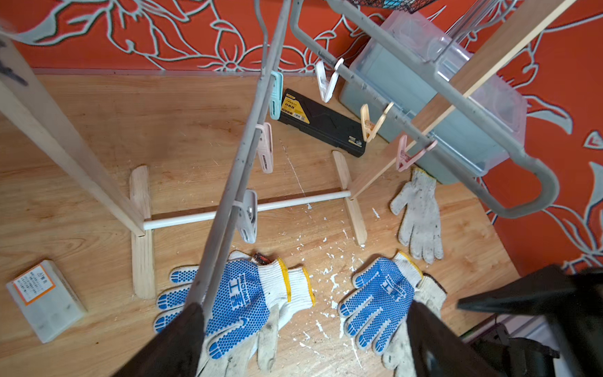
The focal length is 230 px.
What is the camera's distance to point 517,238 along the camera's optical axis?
682 mm

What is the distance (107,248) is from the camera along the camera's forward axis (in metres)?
0.394

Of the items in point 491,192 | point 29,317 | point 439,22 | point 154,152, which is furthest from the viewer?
point 491,192

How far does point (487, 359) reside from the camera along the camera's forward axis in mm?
493

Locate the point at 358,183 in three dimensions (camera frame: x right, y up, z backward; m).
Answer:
(0.125, 0.012, -0.509)

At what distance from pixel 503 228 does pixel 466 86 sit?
0.663 m

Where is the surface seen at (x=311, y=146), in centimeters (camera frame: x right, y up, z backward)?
(2.5, 10.1, -58.9)

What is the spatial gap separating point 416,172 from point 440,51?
0.284m

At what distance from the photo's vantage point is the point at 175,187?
0.459 metres

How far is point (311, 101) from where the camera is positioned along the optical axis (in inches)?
23.98

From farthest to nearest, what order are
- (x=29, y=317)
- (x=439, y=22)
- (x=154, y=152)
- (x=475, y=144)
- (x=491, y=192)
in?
(x=491, y=192) → (x=439, y=22) → (x=475, y=144) → (x=154, y=152) → (x=29, y=317)

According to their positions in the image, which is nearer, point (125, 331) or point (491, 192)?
point (125, 331)

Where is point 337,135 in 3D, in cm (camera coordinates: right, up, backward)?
(9.4, 12.8, -59.4)

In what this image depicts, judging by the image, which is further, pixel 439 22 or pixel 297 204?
pixel 439 22

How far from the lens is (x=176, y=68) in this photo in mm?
565

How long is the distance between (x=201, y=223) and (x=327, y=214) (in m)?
0.266

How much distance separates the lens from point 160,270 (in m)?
0.406

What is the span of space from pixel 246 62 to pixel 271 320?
57.3 cm

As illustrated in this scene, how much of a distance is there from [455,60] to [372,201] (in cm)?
36.3

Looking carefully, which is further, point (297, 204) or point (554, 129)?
point (554, 129)

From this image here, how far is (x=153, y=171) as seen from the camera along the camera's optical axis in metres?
0.458

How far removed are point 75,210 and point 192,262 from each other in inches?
8.27

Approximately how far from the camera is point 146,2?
0.433 meters
